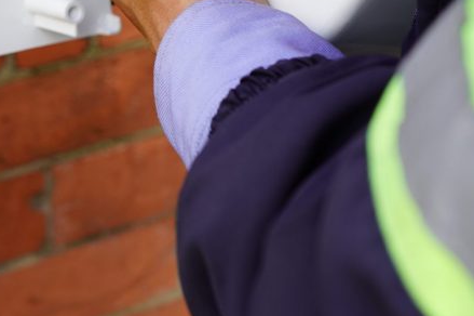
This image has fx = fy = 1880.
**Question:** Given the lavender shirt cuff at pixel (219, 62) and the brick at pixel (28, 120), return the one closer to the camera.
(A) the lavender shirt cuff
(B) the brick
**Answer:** A

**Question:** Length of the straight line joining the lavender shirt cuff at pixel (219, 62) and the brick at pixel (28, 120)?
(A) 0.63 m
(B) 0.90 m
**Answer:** A

